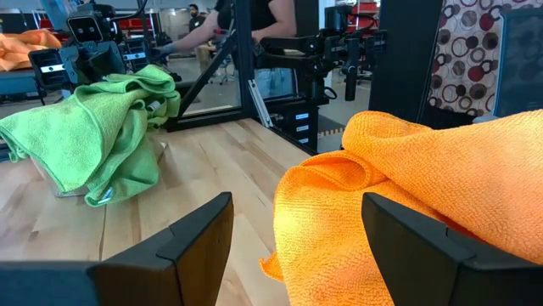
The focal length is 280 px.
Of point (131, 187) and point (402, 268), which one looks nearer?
point (402, 268)

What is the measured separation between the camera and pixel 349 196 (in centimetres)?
17.5

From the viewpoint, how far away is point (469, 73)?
1949 mm

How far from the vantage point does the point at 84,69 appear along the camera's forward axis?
46.8 cm

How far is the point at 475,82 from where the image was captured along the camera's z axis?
1.925m

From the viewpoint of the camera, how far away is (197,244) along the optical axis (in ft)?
0.228

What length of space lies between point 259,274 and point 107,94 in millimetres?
352

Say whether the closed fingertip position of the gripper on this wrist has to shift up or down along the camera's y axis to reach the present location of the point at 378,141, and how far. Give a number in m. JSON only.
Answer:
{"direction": "up", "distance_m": 0.028}

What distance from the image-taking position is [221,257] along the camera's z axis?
0.293 ft

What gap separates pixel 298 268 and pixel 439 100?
2461mm

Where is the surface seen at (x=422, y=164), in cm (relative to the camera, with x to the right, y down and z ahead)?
(8.4, 0.5, 15.5)

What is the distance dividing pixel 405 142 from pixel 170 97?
17.45 inches

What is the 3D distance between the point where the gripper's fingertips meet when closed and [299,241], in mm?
74

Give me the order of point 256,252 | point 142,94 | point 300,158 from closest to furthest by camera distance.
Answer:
point 256,252 → point 142,94 → point 300,158

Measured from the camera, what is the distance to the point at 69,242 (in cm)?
34.4

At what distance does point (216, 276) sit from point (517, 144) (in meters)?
0.162

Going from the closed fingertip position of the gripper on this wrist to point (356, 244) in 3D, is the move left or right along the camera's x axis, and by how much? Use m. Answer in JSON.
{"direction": "right", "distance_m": 0.035}

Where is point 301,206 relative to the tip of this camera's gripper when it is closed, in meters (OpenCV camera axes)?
(0.009, 0.015, 0.076)

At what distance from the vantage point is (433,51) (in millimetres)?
2143

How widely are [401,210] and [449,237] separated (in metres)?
0.019

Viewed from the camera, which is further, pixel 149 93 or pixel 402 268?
pixel 149 93

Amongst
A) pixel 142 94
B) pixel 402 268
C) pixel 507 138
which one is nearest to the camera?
pixel 402 268

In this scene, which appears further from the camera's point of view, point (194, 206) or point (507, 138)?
point (194, 206)

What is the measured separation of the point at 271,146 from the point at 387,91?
2.317m

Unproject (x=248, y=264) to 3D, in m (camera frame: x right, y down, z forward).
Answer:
(-0.028, 0.120, 0.301)

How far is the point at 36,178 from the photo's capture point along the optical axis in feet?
1.655

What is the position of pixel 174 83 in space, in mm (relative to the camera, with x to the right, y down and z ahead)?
(-181, -130, 497)
